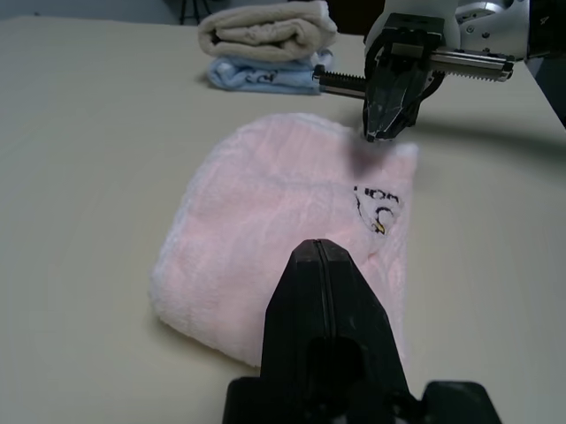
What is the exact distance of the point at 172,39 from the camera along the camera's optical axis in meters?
0.668

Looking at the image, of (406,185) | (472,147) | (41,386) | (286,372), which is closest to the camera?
(286,372)

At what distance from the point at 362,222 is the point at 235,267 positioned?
0.226 feet

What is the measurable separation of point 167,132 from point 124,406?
0.278 metres

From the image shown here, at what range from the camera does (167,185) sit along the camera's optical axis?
29.2 cm

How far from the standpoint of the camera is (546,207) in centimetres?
27.0

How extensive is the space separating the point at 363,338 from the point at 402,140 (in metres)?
0.315

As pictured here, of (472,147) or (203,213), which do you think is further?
(472,147)

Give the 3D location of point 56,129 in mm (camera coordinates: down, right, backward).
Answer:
(-94, -246, -374)

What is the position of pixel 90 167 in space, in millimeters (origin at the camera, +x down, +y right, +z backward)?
(-44, -175, -314)

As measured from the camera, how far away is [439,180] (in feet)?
0.980

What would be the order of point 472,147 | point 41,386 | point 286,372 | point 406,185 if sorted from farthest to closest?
point 472,147 > point 406,185 > point 41,386 > point 286,372

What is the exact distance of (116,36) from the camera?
27.13 inches

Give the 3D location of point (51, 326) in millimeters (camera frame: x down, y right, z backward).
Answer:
(61, -127, -190)

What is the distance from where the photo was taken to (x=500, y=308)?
7.84 inches

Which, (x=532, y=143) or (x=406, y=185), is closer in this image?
(x=406, y=185)

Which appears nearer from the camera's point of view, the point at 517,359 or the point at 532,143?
the point at 517,359

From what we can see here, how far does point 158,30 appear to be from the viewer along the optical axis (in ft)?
2.386

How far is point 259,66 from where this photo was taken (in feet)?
1.433

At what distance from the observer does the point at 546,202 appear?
0.274m

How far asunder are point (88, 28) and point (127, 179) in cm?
65.8

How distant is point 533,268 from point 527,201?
7.8 centimetres
